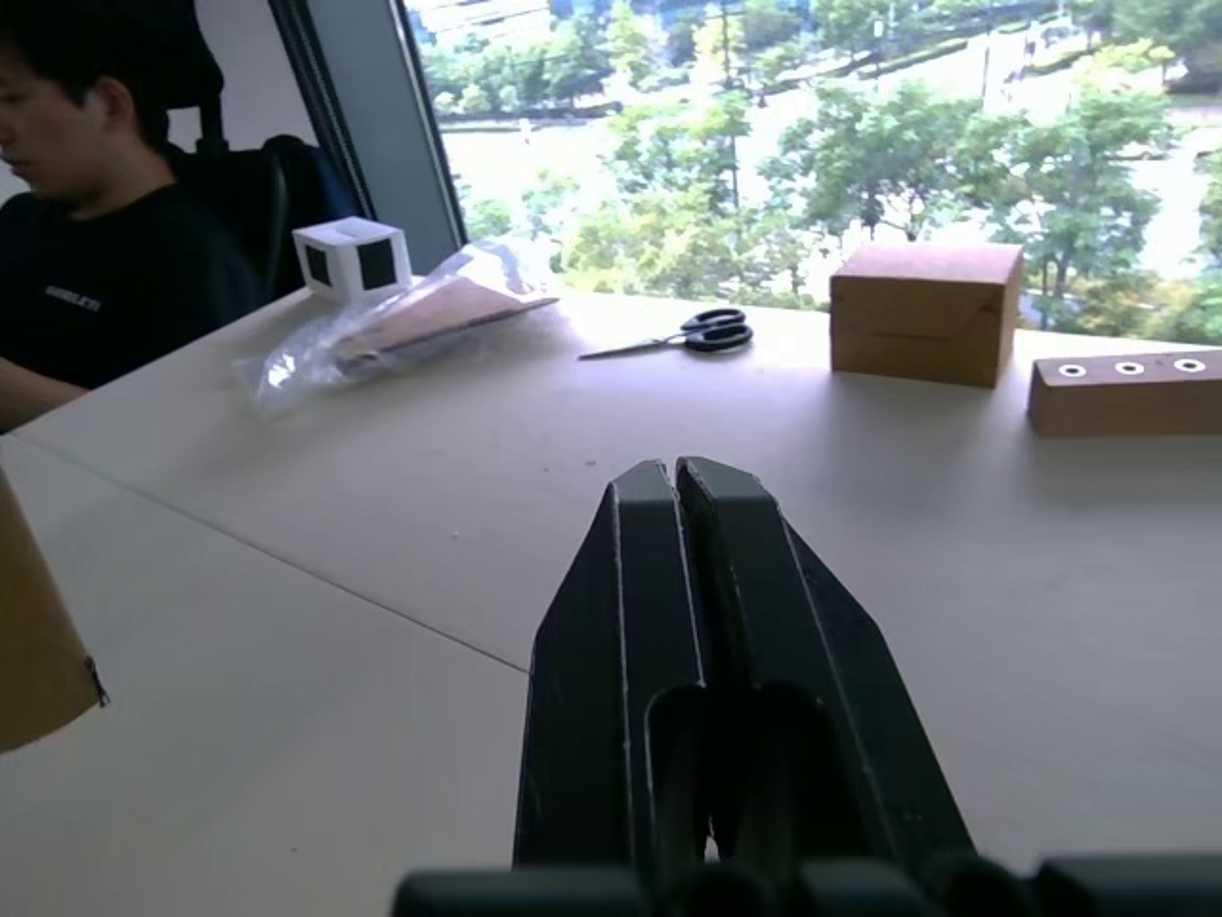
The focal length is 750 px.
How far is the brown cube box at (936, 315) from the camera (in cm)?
41.3
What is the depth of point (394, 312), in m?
0.61
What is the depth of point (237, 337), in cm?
75.0
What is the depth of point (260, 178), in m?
0.86
